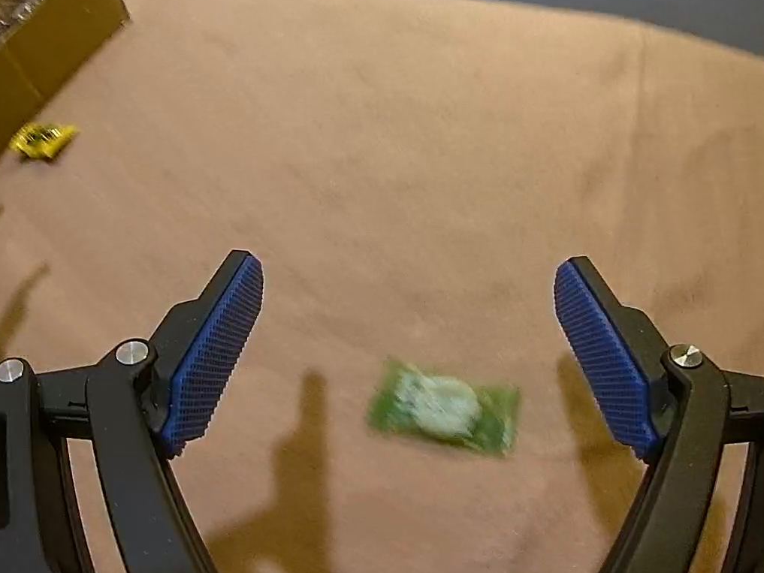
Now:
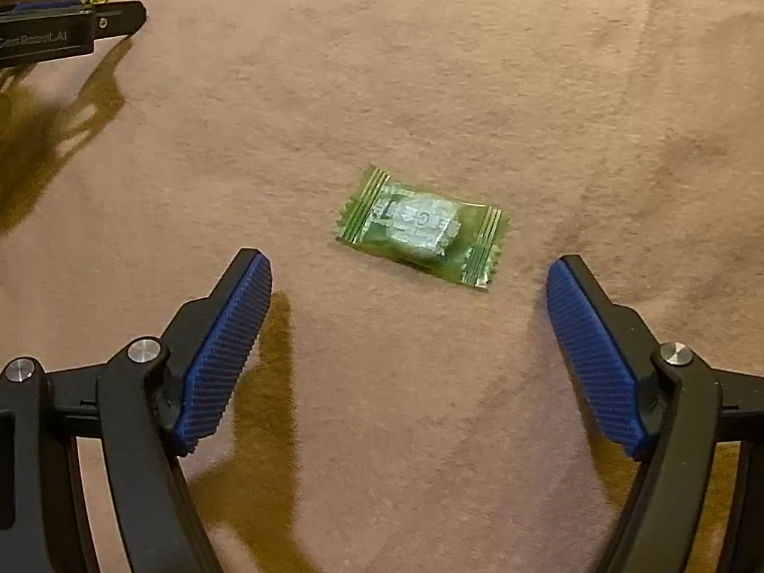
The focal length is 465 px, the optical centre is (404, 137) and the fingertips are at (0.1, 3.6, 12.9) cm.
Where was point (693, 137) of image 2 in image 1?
[680, 288]
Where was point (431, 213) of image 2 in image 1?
[452, 396]
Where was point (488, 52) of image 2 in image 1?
[483, 212]
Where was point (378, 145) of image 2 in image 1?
[391, 329]
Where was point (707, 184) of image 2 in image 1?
[693, 331]
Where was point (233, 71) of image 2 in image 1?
[225, 242]
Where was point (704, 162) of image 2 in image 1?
[690, 310]
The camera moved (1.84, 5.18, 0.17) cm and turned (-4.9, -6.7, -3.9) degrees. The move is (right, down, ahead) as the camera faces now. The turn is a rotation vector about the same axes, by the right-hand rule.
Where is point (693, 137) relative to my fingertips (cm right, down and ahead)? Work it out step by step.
Same point in image 1: (680, 288)
Lens distortion: too large to triangulate
Estimated depth ≈ 13.9 cm
Right of the camera ≈ 10.1 cm
Down from the camera ≈ 0.0 cm
Offset = (right, down, depth) - fingertips = (10.1, 0.0, 13.9) - (0.1, 3.6, 12.9) = (10.0, -3.6, 1.0) cm
Between the fingers? no
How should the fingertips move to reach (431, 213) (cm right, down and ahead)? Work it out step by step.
Same point in image 1: (452, 396)
Lens distortion: too large to triangulate
Estimated depth ≈ 13.6 cm
Right of the camera = (x - centre x) × depth / focal length = (431 - 404) × 13.6 / 465 = 0.8 cm
Down from the camera = (y - centre y) × depth / focal length = (213 - 137) × 13.6 / 465 = 2.2 cm
Offset = (right, down, depth) - fingertips = (0.8, 2.2, 13.6) - (0.1, 3.6, 12.9) = (0.7, -1.4, 0.7) cm
Between the fingers? maybe
